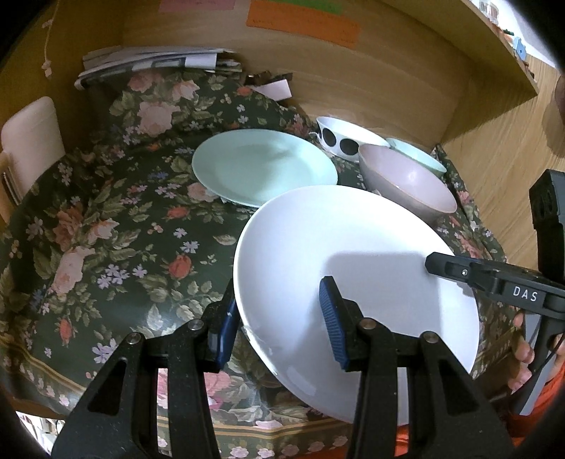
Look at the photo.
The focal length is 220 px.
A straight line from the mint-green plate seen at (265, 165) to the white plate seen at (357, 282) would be 20 centimeters long.
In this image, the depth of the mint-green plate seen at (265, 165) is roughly 28 centimeters.
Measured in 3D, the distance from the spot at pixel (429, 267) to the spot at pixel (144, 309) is 23 centimeters.
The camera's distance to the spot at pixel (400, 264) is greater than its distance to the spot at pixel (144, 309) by 4 centimeters.
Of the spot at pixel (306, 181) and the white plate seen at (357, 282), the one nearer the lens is the white plate seen at (357, 282).
